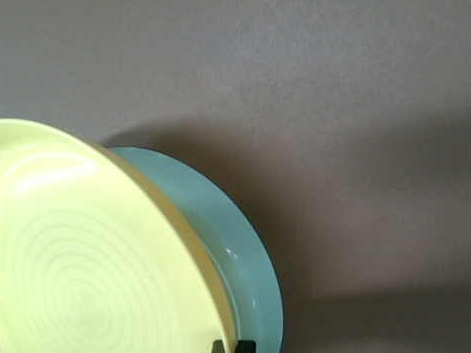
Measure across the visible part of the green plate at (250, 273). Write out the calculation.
True span ≈ 11.7 cm
Edges: (158, 152), (281, 343)
Span in the image = √((281 − 158)² + (343 − 152)²) = 227 px
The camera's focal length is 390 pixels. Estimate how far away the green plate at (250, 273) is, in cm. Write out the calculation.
Distance from the camera = focal length × true span ÷ span in the image = 390 × 11.7 ÷ 227 = 20.1 cm
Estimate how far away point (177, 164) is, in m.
0.197
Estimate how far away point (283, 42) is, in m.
0.165
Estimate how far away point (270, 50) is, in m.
0.168
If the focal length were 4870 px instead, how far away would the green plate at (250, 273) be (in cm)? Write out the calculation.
Distance from the camera = focal length × true span ÷ span in the image = 4870 × 11.7 ÷ 227 = 251.0 cm
